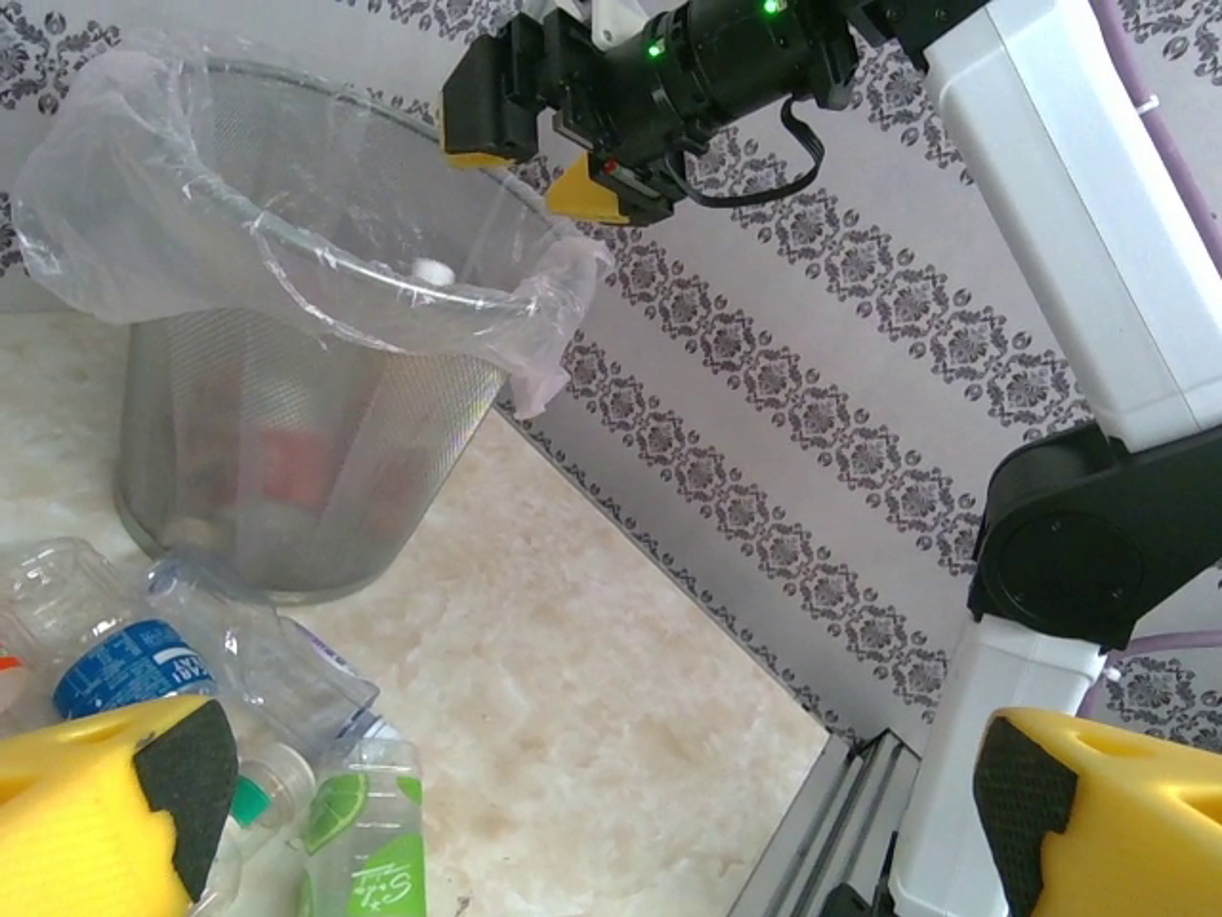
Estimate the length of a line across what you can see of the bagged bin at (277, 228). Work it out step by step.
Physical size ~ 34.8 cm
Edges: (138, 539), (391, 109)
Size in pixels = sqrt((391 - 138)**2 + (539 - 109)**2) = 499 px
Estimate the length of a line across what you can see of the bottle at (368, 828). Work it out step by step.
Physical size ~ 5.8 cm
Edges: (306, 828), (421, 828)
Size in pixels = 421 - 306 = 115 px
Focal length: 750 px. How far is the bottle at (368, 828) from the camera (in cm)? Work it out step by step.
Depth = focal length * physical size / size in pixels = 750 * 5.8 / 115 = 37.8 cm
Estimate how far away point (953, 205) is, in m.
0.621
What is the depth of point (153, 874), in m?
0.079
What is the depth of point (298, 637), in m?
0.461
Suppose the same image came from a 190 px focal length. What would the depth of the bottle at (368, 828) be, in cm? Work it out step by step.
Depth = focal length * physical size / size in pixels = 190 * 5.8 / 115 = 9.6 cm
